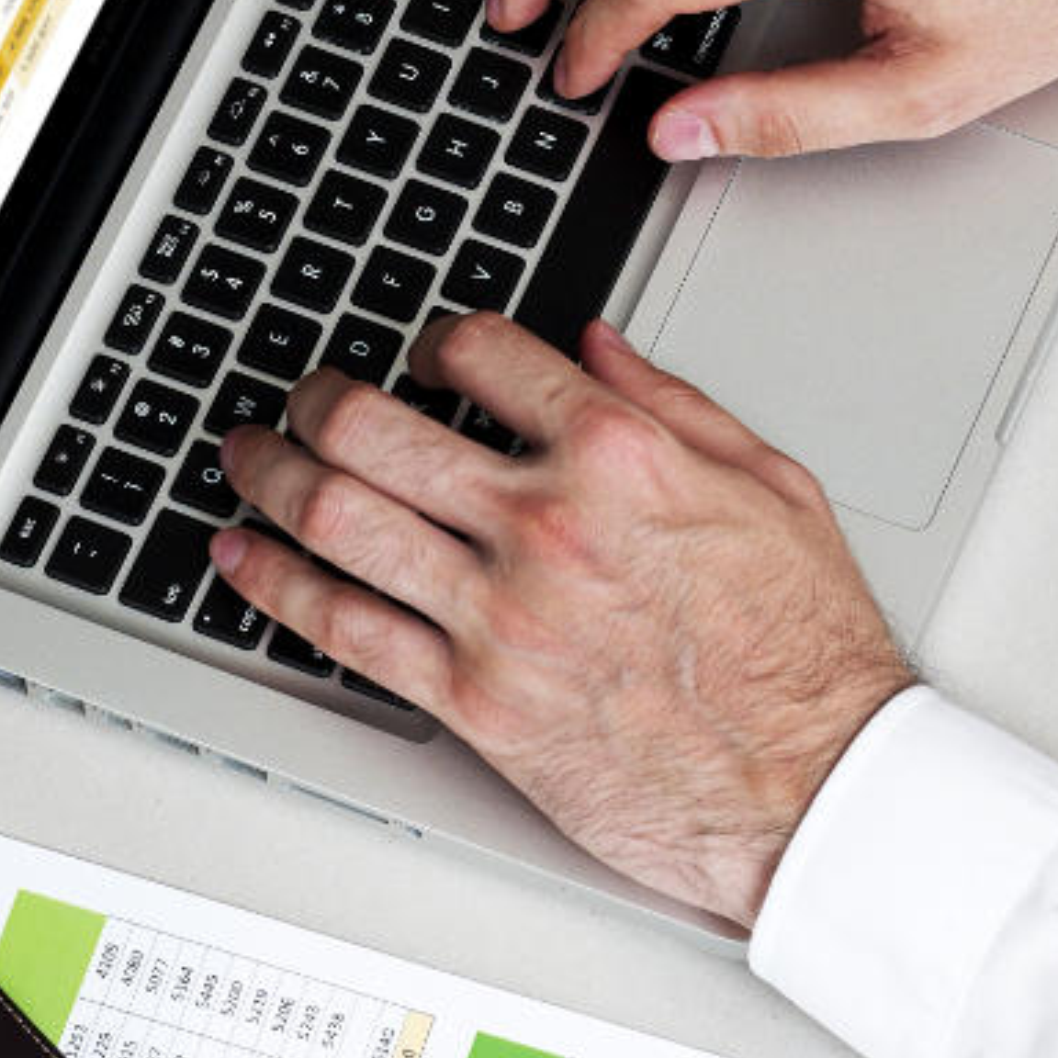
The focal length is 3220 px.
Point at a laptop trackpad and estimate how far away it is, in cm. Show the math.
Pixel: (872, 304)
Endpoints: (750, 422), (1034, 139)
Apparent size = sqrt((1034 - 750)^2 + (422 - 139)^2) = 401 px
True size ≈ 10.2 cm
Distance = focal length * true size / apparent size = 3220 * 10.2 / 401 = 81.9 cm
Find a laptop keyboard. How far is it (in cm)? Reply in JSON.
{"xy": [376, 152], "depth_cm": 82.9}
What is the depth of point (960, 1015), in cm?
75.1
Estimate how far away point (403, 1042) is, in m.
0.768
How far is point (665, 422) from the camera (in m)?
0.790
